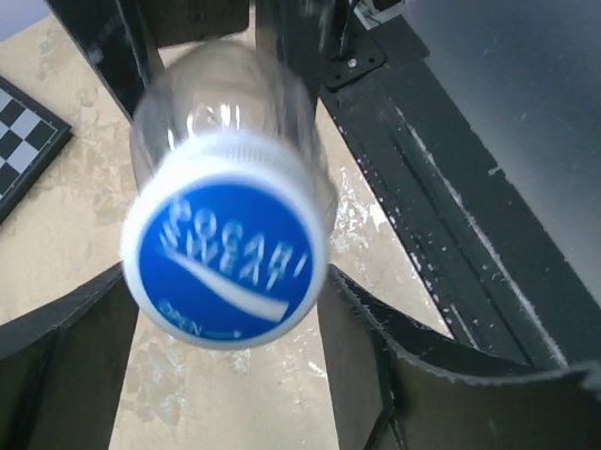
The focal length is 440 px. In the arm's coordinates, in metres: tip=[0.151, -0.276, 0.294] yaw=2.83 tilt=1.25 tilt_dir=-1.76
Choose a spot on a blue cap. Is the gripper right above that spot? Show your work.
Blue cap: at (226, 267)
Going straight down, the gripper lands at: (339, 340)
Error right in the picture ≈ 0.033 m, after correcting for the viewing angle (in raw pixels, the point is left of the landing spot)
Error up in the picture ≈ -0.020 m, after correcting for the viewing angle (in raw pixels, the point is above the landing spot)
Picture right, in the arm's axes = (cos(yaw), sin(yaw)) = (cos(2.83), sin(2.83)) = (-0.952, 0.307)
Picture up, in the arm's axes = (-sin(yaw), cos(yaw)) = (-0.307, -0.952)
Move = error right × picture right + error up × picture up = 0.033 × (-0.952, 0.307) + (-0.020) × (-0.307, -0.952) = (-0.025, 0.029) m
New position = tip + move = (0.151, -0.276) + (-0.025, 0.029) = (0.126, -0.247) m
Length of the move = √((-0.025)² + 0.029²) = 0.038 m
Lined up (within 0.02 m)? 0.038 ≥ 0.02, so no
